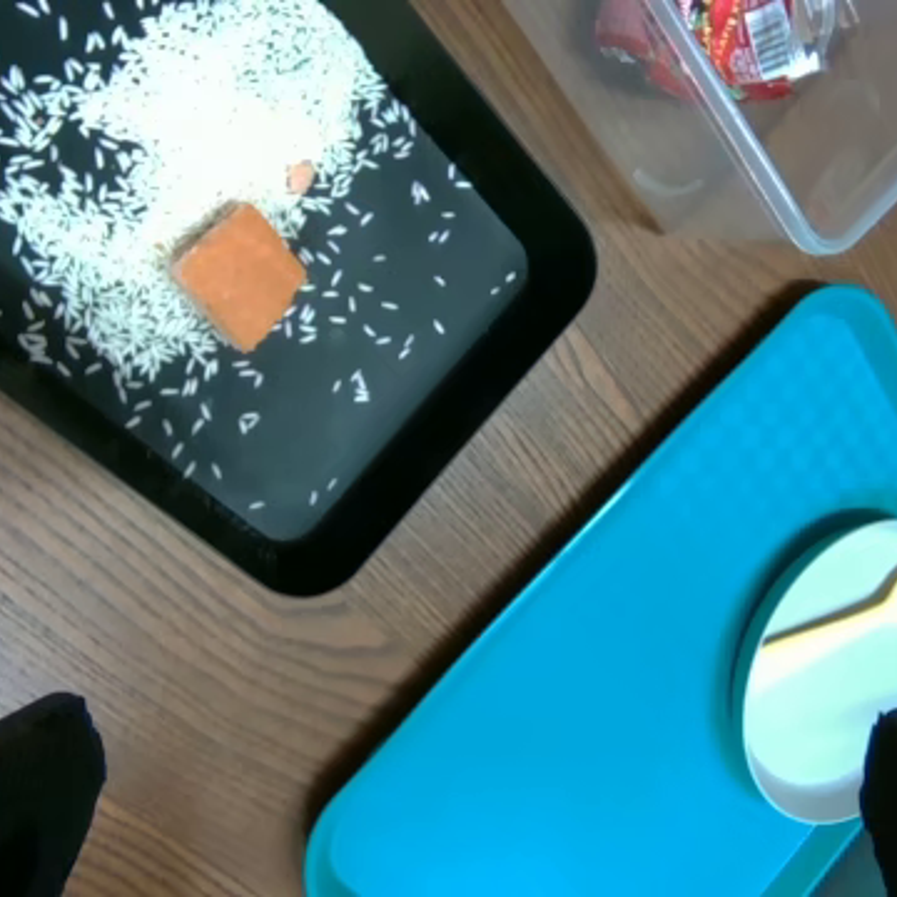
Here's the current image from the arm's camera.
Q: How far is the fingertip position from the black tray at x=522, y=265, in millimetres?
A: ~282mm
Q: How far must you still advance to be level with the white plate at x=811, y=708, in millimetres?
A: ~291mm
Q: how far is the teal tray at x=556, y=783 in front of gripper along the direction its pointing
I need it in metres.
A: ~0.227m
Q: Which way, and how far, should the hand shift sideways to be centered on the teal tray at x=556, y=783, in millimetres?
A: 38mm to the right
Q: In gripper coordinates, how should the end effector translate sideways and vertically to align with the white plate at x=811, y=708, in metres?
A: 0.193m to the right; 0.275m down
